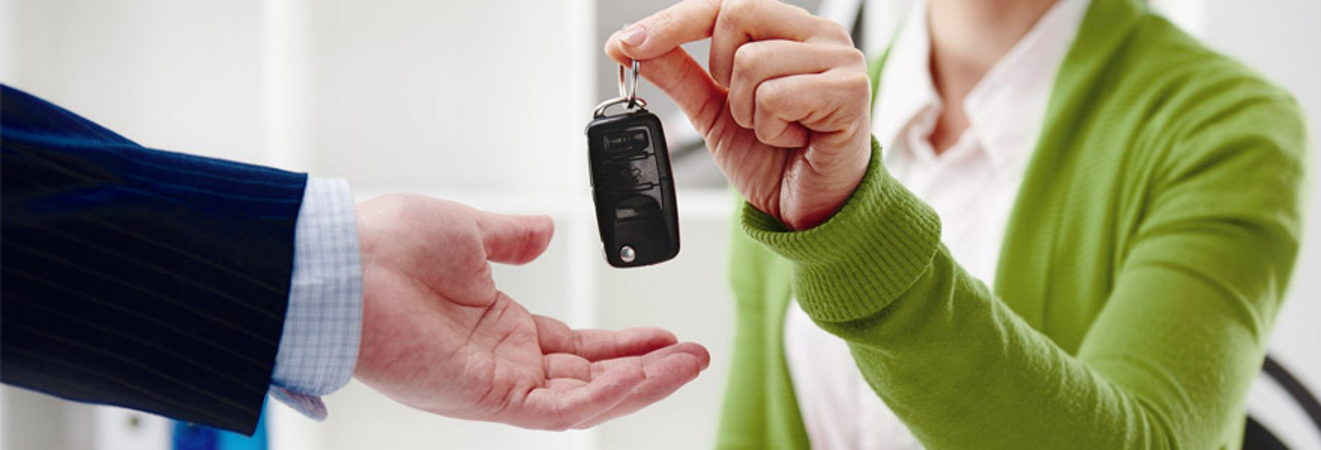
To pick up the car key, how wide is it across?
3.9 centimetres
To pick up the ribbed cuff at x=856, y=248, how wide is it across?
8.0 centimetres
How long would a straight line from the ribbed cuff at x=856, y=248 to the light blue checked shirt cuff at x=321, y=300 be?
24.6 centimetres
